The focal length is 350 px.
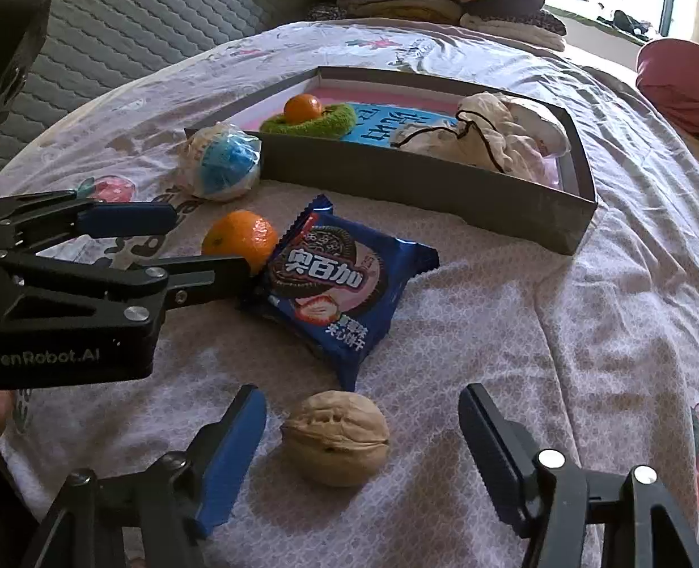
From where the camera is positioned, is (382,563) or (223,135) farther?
(223,135)

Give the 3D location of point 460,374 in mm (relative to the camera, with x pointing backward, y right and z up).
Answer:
(-132, 44, -36)

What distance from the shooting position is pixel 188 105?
362 millimetres

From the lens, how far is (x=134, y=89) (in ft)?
1.57

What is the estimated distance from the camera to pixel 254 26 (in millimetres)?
921

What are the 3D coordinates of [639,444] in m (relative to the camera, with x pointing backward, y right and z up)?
(-0.096, 0.122, -0.066)

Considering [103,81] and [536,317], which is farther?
[103,81]

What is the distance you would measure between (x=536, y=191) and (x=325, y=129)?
164 mm

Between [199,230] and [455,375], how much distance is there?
6.52 inches

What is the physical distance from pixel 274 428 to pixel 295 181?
17.0cm

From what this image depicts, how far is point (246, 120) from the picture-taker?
0.31 meters

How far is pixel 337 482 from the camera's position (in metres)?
0.10

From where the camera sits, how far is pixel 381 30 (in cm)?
69.5

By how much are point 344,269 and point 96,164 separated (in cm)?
35.0

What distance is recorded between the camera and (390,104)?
0.34 metres

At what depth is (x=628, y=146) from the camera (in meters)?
0.30

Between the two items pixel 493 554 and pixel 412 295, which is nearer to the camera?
pixel 493 554

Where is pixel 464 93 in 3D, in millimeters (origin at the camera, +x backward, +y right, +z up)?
(-338, 127, 217)

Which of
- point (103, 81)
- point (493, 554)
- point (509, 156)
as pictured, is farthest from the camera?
point (103, 81)

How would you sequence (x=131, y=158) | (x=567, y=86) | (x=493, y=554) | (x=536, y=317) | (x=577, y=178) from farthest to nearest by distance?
1. (x=567, y=86)
2. (x=131, y=158)
3. (x=577, y=178)
4. (x=536, y=317)
5. (x=493, y=554)

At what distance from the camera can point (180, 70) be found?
1.917 ft

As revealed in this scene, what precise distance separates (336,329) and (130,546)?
124mm

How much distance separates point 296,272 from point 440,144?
0.12 m
